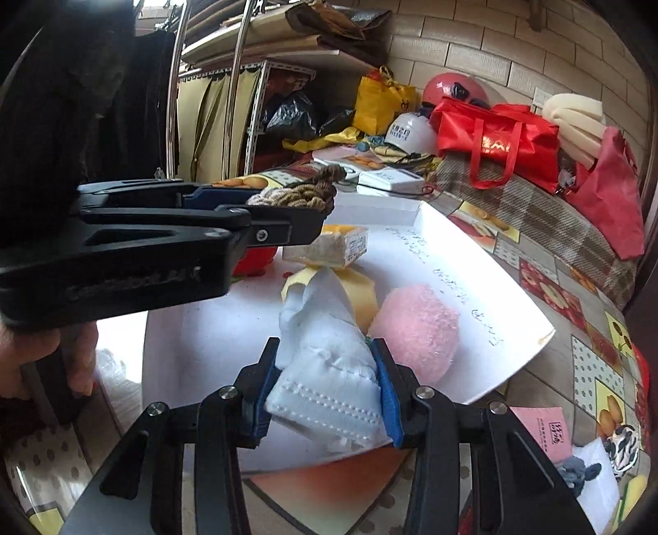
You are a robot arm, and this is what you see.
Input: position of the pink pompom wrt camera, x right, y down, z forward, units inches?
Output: (2.1, 1.1, 5.3)
